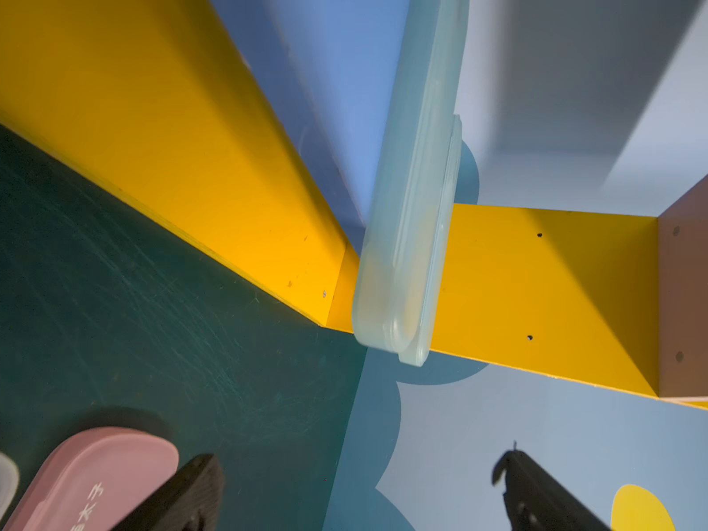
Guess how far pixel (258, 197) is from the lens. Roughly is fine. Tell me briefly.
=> In this image, the depth of pixel (258, 197) is roughly 262 mm.
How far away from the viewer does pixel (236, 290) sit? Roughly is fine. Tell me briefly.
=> In camera coordinates, pixel (236, 290) has a depth of 264 mm.
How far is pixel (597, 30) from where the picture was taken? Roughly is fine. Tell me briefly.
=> Pixel (597, 30) is at a depth of 297 mm.
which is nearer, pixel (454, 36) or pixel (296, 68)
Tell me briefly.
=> Of pixel (454, 36) and pixel (296, 68), the camera is closer to pixel (296, 68).
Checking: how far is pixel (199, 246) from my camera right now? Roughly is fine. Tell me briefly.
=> The range from the camera to pixel (199, 246) is 219 mm.
